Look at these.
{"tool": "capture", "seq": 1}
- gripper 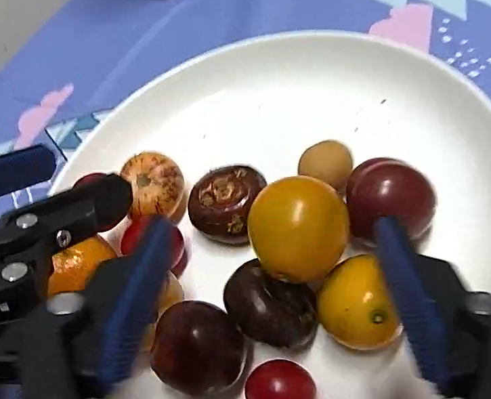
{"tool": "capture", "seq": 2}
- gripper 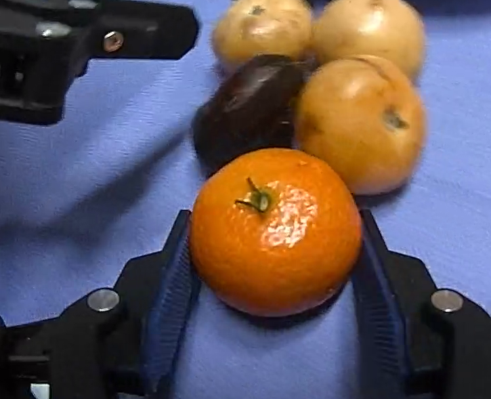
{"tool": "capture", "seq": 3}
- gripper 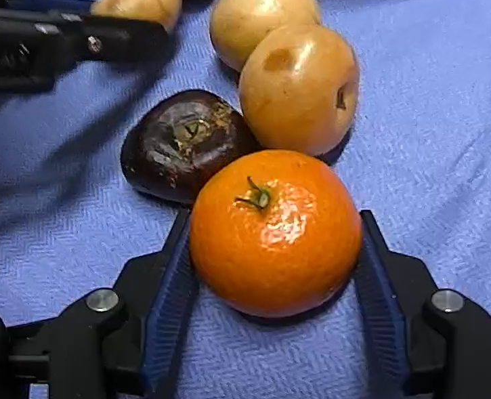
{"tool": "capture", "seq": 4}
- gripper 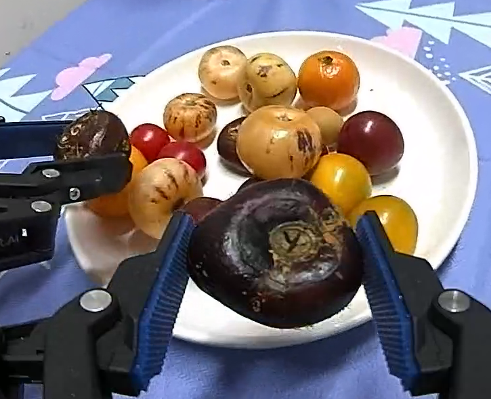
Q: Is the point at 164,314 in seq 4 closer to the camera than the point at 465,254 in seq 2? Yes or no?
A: Yes.
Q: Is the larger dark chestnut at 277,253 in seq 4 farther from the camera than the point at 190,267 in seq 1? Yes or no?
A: No.
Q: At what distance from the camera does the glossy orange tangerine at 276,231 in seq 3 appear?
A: 9.3 cm.
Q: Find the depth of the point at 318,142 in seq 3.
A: 12.8 cm.
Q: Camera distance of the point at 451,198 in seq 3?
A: 12.9 cm.
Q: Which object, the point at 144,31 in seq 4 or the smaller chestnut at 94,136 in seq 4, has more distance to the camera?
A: The point at 144,31 in seq 4.
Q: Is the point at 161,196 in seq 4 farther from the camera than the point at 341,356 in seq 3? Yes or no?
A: Yes.
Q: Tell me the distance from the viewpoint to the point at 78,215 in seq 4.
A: 24.4 cm.
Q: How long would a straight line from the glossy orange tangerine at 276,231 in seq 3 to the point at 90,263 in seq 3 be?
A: 8.4 cm.
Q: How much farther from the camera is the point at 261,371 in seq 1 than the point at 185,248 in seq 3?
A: 4.3 cm.
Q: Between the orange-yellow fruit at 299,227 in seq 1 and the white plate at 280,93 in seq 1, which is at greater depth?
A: The white plate.
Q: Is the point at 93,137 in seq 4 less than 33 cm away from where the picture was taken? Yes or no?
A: Yes.
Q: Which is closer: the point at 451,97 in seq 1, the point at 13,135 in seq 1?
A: The point at 451,97 in seq 1.
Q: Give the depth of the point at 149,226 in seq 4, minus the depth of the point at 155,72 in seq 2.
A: 3.8 cm.
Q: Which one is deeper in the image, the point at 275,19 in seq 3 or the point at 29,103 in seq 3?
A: The point at 29,103 in seq 3.
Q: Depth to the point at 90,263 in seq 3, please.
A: 14.6 cm.
